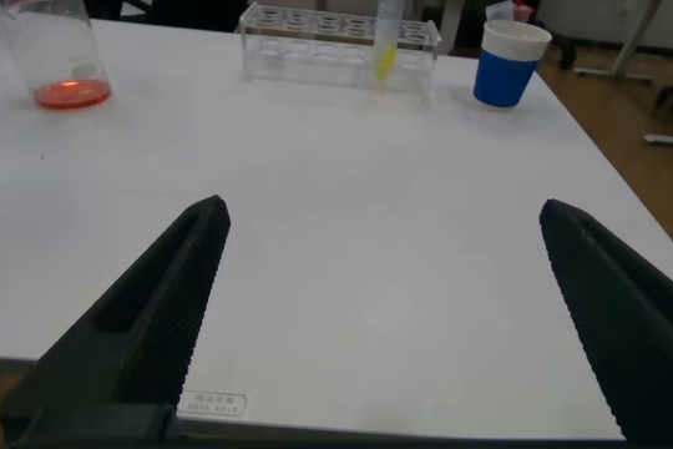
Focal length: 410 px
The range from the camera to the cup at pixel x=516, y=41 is 44.4 cm.
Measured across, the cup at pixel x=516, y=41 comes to 6.2 cm.
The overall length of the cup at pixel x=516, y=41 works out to 10.0 cm.
